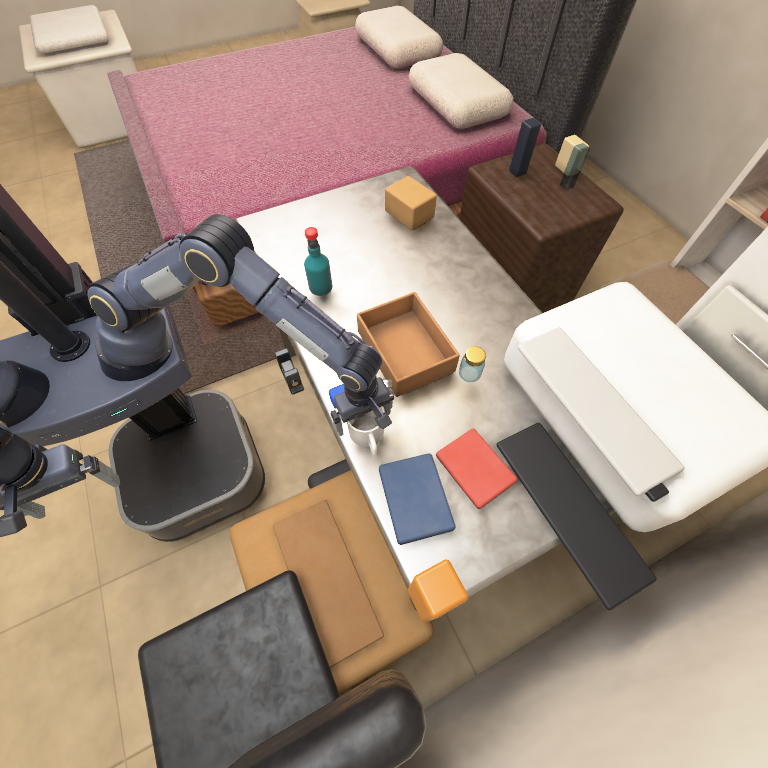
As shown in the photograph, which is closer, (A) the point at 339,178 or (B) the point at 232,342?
(A) the point at 339,178

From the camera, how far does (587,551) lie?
0.90 m

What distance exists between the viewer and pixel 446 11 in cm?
264.2

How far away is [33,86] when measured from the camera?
3.44 meters

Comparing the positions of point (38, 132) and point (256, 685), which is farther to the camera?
point (38, 132)

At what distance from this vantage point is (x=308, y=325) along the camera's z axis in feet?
2.40

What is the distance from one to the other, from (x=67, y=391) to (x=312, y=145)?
166.8cm

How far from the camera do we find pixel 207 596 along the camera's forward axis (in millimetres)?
1567

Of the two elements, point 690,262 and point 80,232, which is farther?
point 80,232

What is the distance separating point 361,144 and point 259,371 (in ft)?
4.00

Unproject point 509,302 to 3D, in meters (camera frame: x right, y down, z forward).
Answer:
(0.372, -0.242, 1.268)

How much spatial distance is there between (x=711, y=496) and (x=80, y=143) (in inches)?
155.40

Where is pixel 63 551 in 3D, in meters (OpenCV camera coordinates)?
(-1.232, 0.644, 1.645)

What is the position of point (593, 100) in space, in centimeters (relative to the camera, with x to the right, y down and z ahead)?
(101.3, -137.1, 206.9)

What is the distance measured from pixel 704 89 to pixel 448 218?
184.5 cm

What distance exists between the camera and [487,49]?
8.062ft

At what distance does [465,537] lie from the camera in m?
0.93

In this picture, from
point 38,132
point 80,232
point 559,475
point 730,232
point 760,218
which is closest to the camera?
point 559,475

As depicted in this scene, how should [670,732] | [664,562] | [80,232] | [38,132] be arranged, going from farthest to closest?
[38,132] > [80,232] > [664,562] > [670,732]

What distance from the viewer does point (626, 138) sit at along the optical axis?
8.713ft

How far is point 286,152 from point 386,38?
1031mm

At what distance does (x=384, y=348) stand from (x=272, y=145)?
151.4 cm

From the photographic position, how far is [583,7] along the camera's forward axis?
1.86m
